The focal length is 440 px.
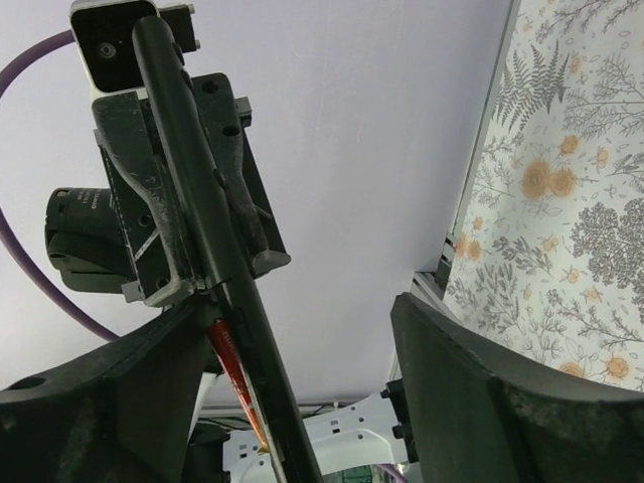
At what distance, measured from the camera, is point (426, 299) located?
2.434 feet

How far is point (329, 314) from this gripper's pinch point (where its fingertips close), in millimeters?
652

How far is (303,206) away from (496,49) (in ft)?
1.194

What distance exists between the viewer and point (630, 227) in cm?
38.5

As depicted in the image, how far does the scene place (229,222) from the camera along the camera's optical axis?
0.126 metres

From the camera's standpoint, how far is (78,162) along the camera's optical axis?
610 millimetres

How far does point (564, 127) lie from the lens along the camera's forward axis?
0.465 metres

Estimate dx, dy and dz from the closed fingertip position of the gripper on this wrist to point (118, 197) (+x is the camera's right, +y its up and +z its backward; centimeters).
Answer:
(-8.7, 4.0, -4.7)

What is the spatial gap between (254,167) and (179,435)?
0.139 metres

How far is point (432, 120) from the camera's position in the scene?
26.96 inches

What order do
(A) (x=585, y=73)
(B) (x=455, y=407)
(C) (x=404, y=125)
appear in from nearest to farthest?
(B) (x=455, y=407) < (A) (x=585, y=73) < (C) (x=404, y=125)

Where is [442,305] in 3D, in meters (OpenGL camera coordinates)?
(0.187, -0.100, -0.687)

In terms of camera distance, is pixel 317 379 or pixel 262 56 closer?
pixel 262 56

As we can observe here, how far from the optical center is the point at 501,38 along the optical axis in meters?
0.651

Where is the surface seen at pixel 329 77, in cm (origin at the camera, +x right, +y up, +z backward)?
(1.0, 23.6, -63.0)

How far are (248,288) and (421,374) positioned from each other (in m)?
0.051

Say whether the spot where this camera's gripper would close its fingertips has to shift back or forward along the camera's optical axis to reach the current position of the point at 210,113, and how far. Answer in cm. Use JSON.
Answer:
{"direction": "forward", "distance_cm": 5.0}

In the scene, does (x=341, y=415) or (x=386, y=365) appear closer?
(x=341, y=415)

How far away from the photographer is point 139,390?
0.261 feet

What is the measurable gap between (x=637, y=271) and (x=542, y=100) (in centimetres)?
22.0

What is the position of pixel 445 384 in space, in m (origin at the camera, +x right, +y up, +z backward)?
(0.025, -0.029, -0.089)

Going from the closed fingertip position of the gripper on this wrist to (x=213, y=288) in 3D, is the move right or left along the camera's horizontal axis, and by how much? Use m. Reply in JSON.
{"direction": "left", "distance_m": 0.024}

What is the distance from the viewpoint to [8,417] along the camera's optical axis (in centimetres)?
4.5

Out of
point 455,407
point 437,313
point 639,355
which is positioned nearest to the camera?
point 455,407

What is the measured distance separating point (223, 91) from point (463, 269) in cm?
51.1

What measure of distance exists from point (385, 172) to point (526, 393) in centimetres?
66.0

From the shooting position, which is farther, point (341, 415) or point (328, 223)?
point (328, 223)
